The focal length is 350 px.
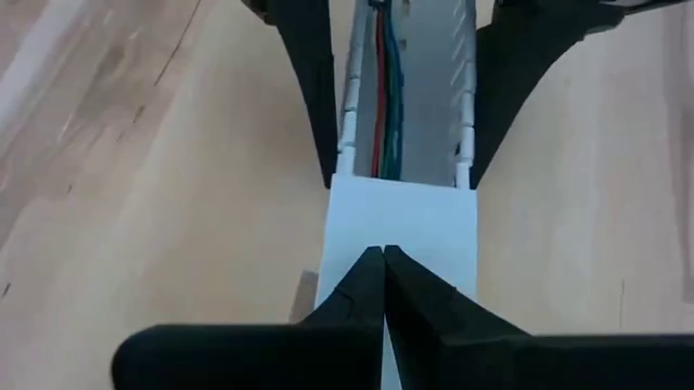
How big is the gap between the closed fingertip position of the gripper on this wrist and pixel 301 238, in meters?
0.062

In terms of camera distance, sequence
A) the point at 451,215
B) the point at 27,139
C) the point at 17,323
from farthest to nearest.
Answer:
the point at 27,139 → the point at 17,323 → the point at 451,215

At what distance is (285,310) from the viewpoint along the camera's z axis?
0.503ft

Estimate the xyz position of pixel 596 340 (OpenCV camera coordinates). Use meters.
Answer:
(0.025, 0.015, 0.035)

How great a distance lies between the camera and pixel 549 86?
0.190 m

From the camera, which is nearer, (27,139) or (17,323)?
(17,323)

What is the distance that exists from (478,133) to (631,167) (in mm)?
112

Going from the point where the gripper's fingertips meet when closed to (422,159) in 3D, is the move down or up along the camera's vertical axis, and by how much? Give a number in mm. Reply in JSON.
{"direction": "up", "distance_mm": 31}

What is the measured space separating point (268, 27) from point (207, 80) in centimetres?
4.5

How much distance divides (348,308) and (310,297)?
0.094 meters

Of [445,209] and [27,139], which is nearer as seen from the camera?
[445,209]

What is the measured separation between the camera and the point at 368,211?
0.107 m

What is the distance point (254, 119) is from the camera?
0.178 metres

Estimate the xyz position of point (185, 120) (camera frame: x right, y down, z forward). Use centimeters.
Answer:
(-8.2, -3.8, 17.6)

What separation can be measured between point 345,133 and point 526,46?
0.213 feet

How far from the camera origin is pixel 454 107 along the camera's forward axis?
4.90 inches

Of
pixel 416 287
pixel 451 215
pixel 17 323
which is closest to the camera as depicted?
pixel 416 287

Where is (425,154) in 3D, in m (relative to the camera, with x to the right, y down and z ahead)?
(0.027, -0.014, 0.122)

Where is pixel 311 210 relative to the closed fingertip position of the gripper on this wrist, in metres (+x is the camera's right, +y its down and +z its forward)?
(-0.028, -0.012, 0.057)

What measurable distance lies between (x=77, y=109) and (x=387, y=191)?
0.550 ft

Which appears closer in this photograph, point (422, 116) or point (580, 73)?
point (422, 116)

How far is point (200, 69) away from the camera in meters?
0.184

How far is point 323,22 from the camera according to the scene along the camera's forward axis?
0.111 m

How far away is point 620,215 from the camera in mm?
172

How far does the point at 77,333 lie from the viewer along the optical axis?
0.483 feet

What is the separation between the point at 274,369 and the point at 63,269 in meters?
0.168

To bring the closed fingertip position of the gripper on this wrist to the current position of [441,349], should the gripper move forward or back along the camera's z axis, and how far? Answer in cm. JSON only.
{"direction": "back", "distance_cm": 5.2}
